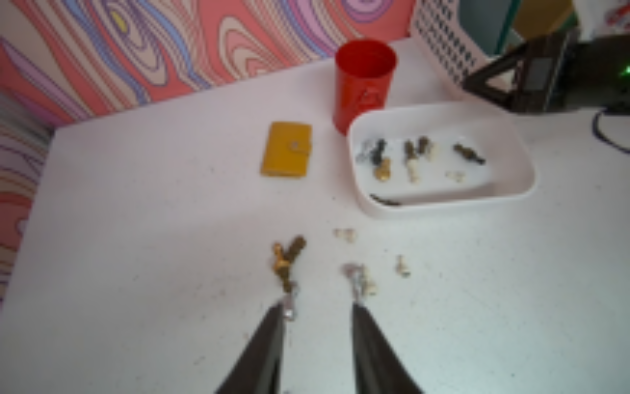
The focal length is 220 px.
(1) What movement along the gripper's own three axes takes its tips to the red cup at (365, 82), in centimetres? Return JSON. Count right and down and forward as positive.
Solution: {"right_cm": 7.1, "down_cm": -7.9, "forward_cm": 28.6}
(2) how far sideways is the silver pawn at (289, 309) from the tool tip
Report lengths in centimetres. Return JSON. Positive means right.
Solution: {"right_cm": -3.2}
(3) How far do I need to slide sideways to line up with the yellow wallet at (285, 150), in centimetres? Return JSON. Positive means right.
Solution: {"right_cm": -5.2}
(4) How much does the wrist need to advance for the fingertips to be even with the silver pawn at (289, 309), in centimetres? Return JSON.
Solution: {"result_cm": 12.3}
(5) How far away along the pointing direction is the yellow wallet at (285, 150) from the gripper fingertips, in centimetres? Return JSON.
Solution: {"result_cm": 31.3}
